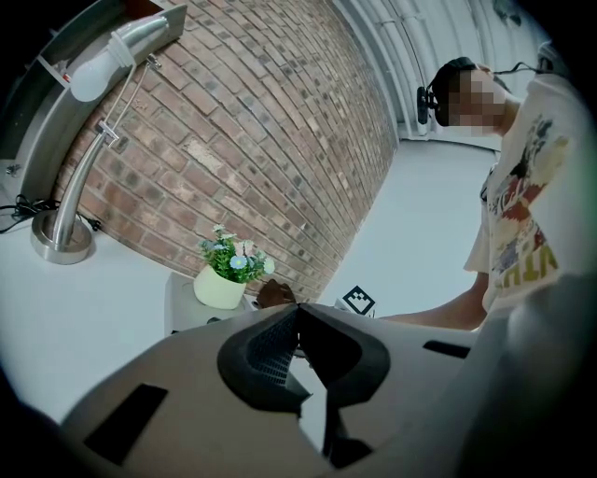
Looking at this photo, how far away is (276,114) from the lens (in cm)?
41.2

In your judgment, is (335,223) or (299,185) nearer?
(299,185)

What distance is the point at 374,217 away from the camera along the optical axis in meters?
1.042

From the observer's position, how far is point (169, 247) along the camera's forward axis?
34.2 centimetres

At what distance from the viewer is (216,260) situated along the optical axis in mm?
296

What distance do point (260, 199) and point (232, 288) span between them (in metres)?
0.316

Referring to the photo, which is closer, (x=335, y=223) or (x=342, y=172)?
(x=342, y=172)

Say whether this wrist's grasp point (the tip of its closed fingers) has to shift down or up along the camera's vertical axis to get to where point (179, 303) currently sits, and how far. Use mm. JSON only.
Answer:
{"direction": "down", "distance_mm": 82}

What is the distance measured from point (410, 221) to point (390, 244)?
241 mm

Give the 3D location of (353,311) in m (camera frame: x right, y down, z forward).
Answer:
(0.099, 0.133, 0.221)

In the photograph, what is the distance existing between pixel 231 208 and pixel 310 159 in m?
0.388

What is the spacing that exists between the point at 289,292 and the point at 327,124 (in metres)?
0.810

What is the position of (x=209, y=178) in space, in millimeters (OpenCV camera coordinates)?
(-259, -169, 364)

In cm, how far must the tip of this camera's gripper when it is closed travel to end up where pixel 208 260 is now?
28.2

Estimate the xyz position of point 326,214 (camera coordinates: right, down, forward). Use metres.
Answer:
(0.164, -0.116, 0.749)

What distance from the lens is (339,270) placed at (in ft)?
3.310

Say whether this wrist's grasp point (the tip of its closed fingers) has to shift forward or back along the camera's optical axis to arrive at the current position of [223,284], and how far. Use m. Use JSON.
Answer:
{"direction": "forward", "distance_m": 0.181}

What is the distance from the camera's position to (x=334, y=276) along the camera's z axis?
1.003 metres

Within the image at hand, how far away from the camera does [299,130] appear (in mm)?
491

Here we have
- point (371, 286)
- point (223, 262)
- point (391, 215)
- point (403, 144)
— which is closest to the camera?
point (223, 262)

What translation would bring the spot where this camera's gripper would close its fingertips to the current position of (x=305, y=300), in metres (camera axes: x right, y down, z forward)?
(0.050, 0.374, 0.774)

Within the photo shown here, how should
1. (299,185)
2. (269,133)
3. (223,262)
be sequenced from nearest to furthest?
1. (223,262)
2. (269,133)
3. (299,185)

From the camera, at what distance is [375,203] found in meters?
1.091

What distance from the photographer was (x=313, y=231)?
2.375 feet

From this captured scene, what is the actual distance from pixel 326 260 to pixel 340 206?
1.144 feet

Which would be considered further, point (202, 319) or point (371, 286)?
point (371, 286)

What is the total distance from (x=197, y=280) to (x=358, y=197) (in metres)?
0.985
